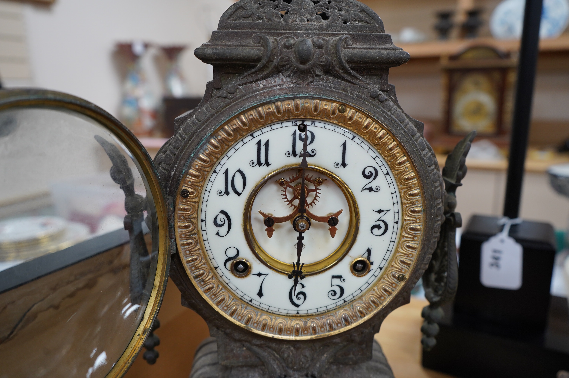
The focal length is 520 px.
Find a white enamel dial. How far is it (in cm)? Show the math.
Pixel: (266, 196)
Edge pixels: (201, 237), (398, 194)
Span in the image = sqrt((398 - 201)^2 + (237 - 194)^2) = 202 px
Actual span: about 10.6 cm
Depth = focal length * actual span / span in the image = 520 * 10.6 / 202 = 27.3 cm
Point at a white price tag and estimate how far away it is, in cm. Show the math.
Pixel: (502, 260)
Edge pixels: (499, 288), (507, 219)
Span in the image = sqrt((507 - 499)^2 + (288 - 219)^2) = 69 px
Actual span: about 4.9 cm
Depth = focal length * actual span / span in the image = 520 * 4.9 / 69 = 36.9 cm
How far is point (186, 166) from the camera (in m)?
0.261
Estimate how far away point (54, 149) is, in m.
0.231
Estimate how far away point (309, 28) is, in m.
0.265
